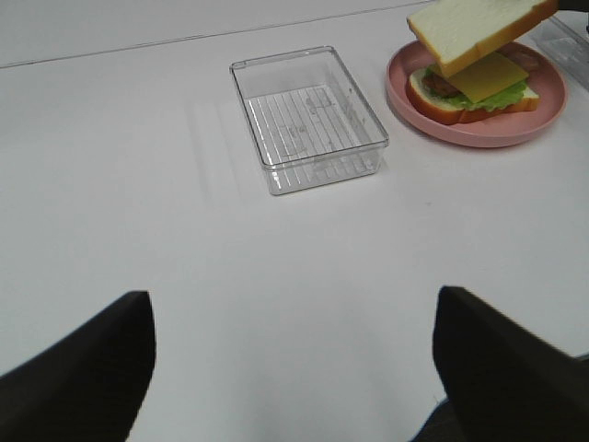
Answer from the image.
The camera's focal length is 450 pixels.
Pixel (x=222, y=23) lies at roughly 27.9 in from the camera.
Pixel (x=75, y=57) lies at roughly 25.7 in from the camera.
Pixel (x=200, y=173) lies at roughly 19.7 in from the camera.
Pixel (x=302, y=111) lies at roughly 22.3 in from the camera.
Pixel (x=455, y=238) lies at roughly 17.1 in from the camera.
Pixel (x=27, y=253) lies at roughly 17.1 in from the camera.
